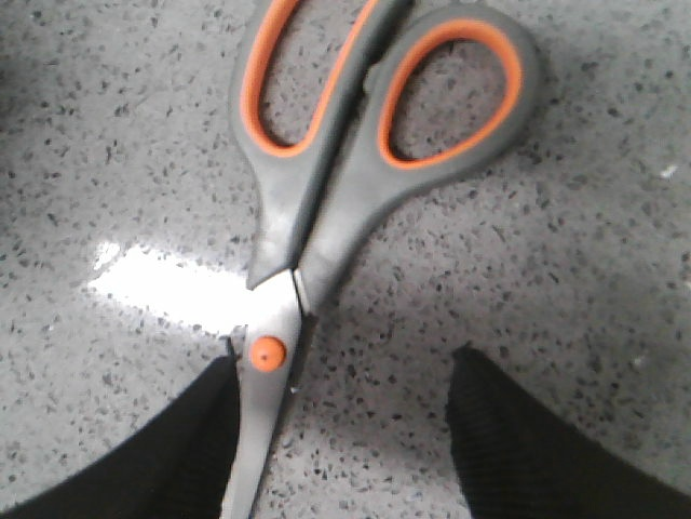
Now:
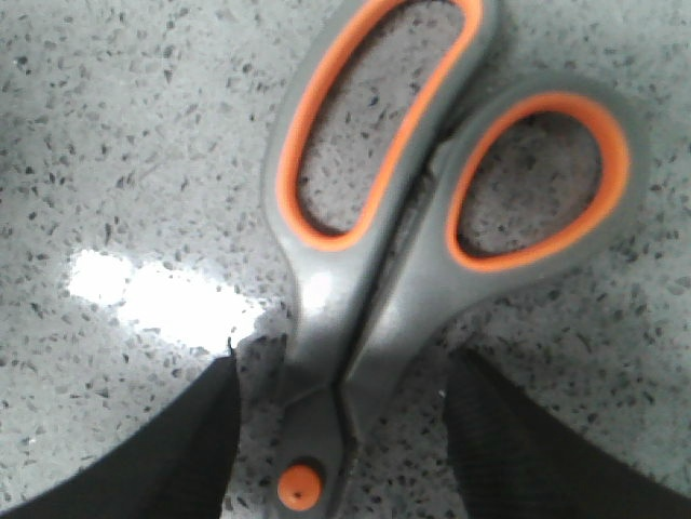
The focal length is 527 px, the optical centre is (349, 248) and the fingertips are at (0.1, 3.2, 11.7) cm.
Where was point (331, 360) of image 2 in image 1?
[289, 249]
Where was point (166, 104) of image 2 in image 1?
[154, 45]
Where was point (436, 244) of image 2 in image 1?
[371, 148]
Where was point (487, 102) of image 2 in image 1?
[409, 29]
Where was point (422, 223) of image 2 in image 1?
[359, 130]
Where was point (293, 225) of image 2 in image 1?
[254, 136]
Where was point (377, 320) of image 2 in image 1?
[325, 215]
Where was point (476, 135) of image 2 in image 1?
[401, 56]
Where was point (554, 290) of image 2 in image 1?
[473, 190]
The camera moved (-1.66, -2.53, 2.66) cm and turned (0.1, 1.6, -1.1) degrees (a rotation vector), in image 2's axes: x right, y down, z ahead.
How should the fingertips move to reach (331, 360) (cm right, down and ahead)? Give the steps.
Same point in image 1: (289, 249)
Lens distortion: small
Without the rotation = (289, 249) rotated by (-0.1, -1.6, 1.1) degrees = (274, 249)
Parallax in y = 249 - 360 = -111 px
Pixels from centre = 249 - 248 = 1 px
Depth = (focal length × move down - pixels from centre × move ahead) / parallax = (527 × (-2.53) - 1 × 2.66) / (-111) = (-1333.31 - 2.66) / (-111) = -1335.97 / (-111) = 12.0 cm
Right of the camera = (x - centre x) × depth / focal length = (331 - 349) × 12.0 / 527 = -0.4 cm
Down from the camera = (y - centre y) × depth / focal length = (360 - 248) × 12.0 / 527 = 2.6 cm
Offset = (right, down, depth) - fingertips = (-0.4, 2.6, 12.0) - (0.1, 3.2, 11.7) = (-0.5, -0.6, 0.3) cm
Between the fingers? yes
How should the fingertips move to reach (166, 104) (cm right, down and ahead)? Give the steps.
Same point in image 1: (154, 45)
Lens distortion: small
Without the rotation = (154, 45) rotated by (-0.1, -1.6, 1.1) degrees = (141, 40)
Parallax in y = 40 - 104 = -64 px
Pixels from centre = 40 - 248 = -208 px
Depth = (focal length × move down - pixels from centre × move ahead) / parallax = (527 × (-2.53) - (-208) × 2.66) / (-64) = (-1333.31 - (-553.28)) / (-64) = -780.03 / (-64) = 12.2 cm
Right of the camera = (x - centre x) × depth / focal length = (166 - 349) × 12.2 / 527 = -4.2 cm
Down from the camera = (y - centre y) × depth / focal length = (104 - 248) × 12.2 / 527 = -3.3 cm
Offset = (right, down, depth) - fingertips = (-4.2, -3.3, 12.2) - (0.1, 3.2, 11.7) = (-4.3, -6.5, 0.5) cm
Between the fingers? no
